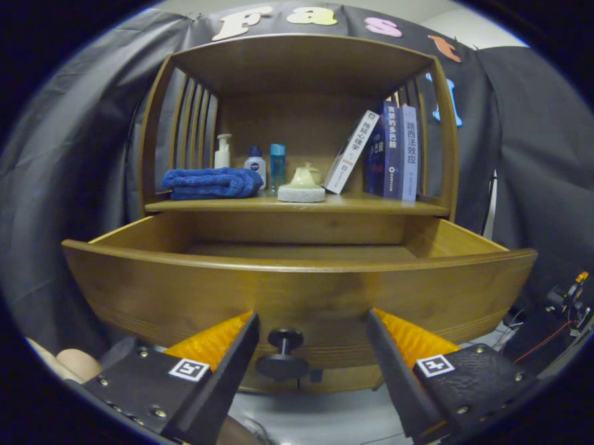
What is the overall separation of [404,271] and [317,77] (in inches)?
23.27

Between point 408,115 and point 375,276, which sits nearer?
point 375,276

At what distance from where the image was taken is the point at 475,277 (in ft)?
0.435

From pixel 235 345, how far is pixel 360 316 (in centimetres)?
9.2

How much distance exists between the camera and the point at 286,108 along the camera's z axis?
1.948 ft

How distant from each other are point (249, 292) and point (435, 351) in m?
0.119

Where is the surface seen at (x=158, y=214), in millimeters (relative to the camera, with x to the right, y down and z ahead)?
(-252, -21, 335)

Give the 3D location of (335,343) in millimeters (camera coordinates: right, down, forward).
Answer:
(29, 109, 144)

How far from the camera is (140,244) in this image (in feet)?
0.898

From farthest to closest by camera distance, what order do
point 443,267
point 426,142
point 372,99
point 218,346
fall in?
1. point 372,99
2. point 426,142
3. point 443,267
4. point 218,346

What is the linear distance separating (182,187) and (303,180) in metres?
0.224

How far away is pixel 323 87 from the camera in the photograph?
1.714 ft

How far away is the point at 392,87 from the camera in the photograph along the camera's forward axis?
453mm

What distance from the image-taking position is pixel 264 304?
13.7 centimetres

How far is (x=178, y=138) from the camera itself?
43.0cm

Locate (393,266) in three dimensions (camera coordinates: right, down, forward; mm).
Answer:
(64, 33, 132)

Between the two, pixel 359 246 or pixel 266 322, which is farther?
pixel 359 246

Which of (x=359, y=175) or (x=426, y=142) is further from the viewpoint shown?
(x=359, y=175)

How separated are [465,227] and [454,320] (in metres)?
0.864

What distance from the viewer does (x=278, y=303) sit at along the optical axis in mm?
137

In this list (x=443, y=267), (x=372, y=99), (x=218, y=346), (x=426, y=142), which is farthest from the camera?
(x=372, y=99)

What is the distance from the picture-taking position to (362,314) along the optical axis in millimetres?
138

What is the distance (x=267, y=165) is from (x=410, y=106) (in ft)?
1.438
